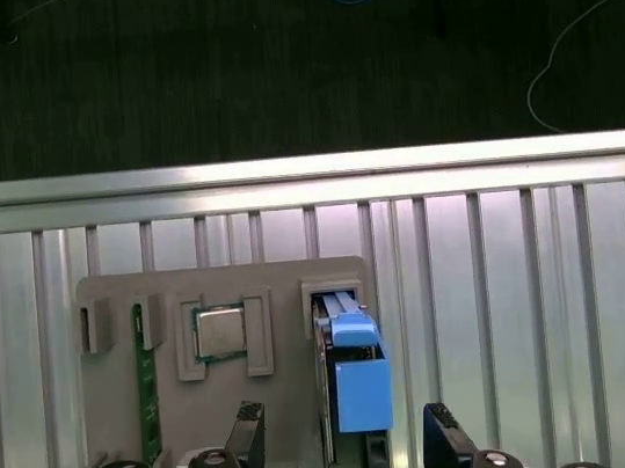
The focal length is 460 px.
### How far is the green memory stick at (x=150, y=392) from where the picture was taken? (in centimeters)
Close to 30.9 cm.

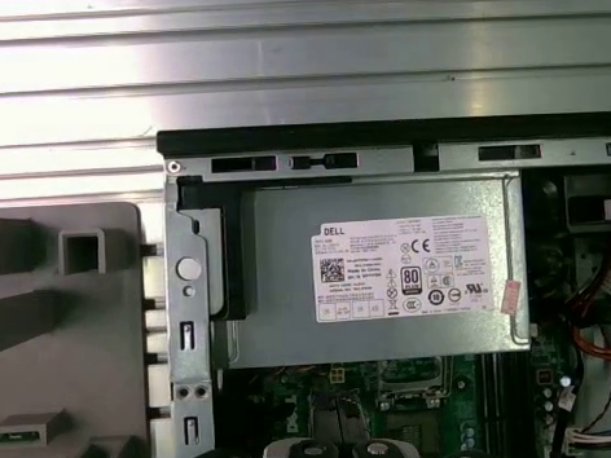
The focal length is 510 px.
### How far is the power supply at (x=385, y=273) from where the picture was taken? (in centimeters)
Close to 22.2 cm.

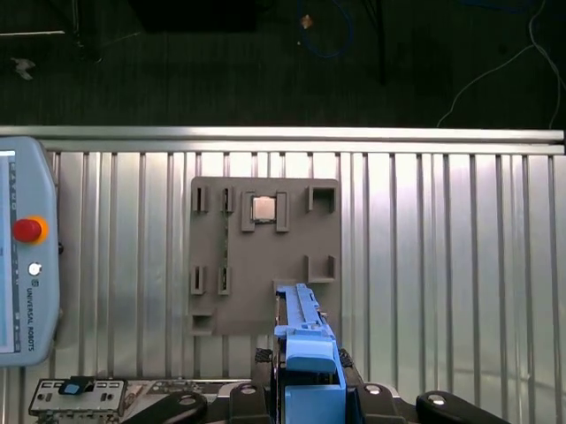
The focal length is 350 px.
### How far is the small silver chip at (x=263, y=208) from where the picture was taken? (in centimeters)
Close to 47.7 cm.

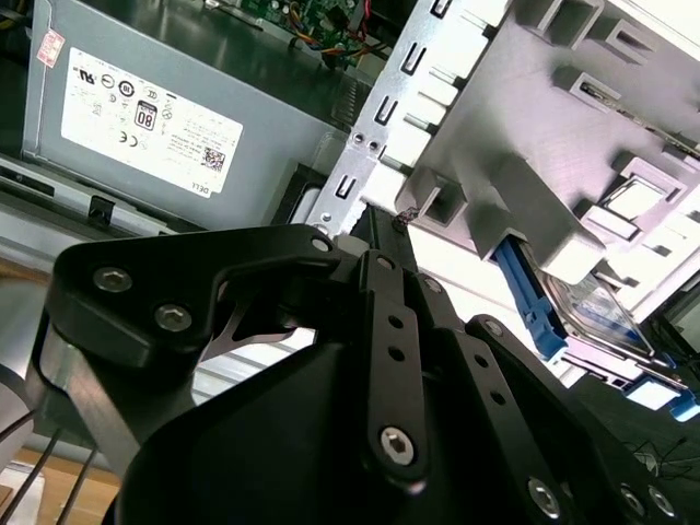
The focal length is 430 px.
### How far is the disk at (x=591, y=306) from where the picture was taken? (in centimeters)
Close to 30.5 cm.

